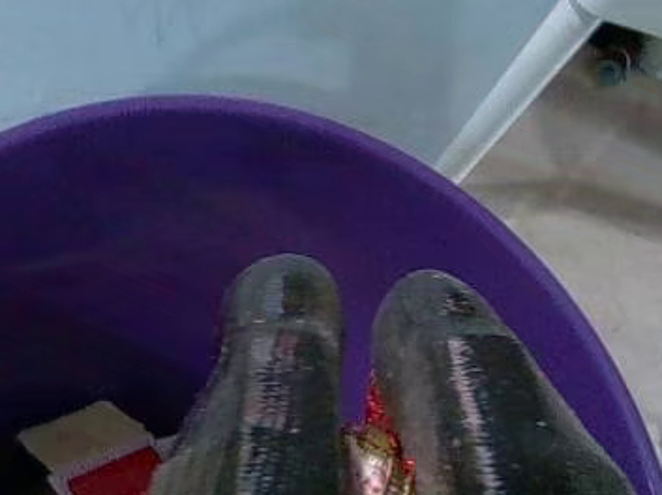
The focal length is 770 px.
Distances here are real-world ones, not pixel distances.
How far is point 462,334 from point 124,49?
0.292 meters

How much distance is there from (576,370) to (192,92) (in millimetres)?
211

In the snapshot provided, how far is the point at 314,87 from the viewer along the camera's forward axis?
1.239 ft

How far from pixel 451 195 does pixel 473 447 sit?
23.8cm

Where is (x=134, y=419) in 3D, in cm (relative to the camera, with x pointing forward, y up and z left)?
(43.6, -9.9, 11.4)

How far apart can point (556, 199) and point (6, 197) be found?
40.75 inches

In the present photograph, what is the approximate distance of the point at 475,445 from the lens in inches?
2.51

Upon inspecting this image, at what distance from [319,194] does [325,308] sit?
224mm

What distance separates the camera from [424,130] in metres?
0.425

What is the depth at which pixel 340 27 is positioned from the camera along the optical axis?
0.349 meters

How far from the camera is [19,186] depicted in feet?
0.806

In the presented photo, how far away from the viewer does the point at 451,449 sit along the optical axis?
0.213 ft

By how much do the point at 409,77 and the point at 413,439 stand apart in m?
0.334

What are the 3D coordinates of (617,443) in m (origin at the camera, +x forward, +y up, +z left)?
(0.284, -0.072, -0.104)

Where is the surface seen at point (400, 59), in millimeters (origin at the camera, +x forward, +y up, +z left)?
(375, 93, -33)

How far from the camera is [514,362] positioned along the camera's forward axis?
0.236ft

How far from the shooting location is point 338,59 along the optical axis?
365mm

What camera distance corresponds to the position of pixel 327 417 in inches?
2.62
